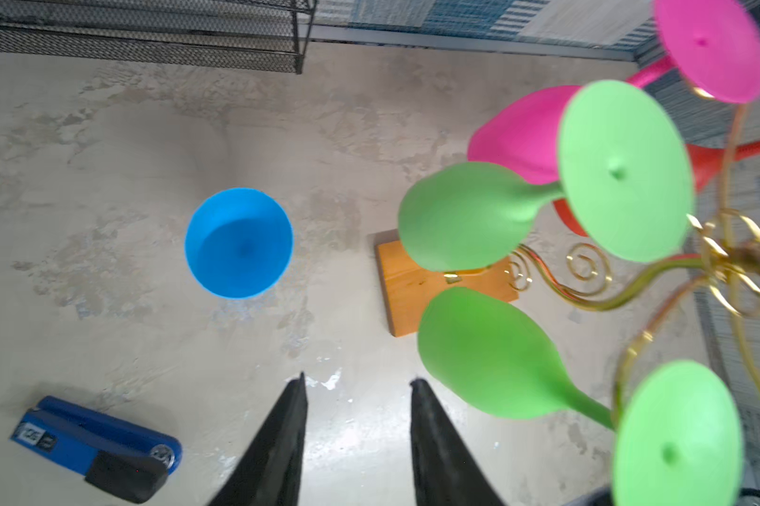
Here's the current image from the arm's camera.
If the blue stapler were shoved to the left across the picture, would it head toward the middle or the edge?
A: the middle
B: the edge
B
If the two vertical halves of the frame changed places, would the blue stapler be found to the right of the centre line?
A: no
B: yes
B
